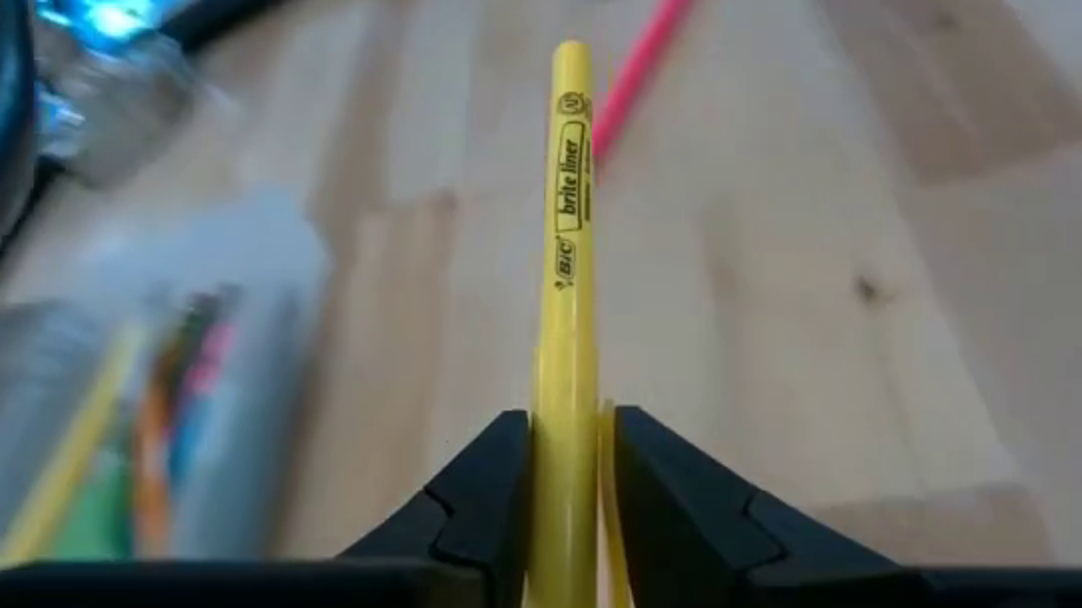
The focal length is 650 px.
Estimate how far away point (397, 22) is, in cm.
36.7
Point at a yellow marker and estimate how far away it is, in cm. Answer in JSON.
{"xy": [40, 515], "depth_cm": 22.4}
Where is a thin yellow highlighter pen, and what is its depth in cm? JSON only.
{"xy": [562, 423], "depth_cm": 10.8}
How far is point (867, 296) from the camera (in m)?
0.15
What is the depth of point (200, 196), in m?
0.36
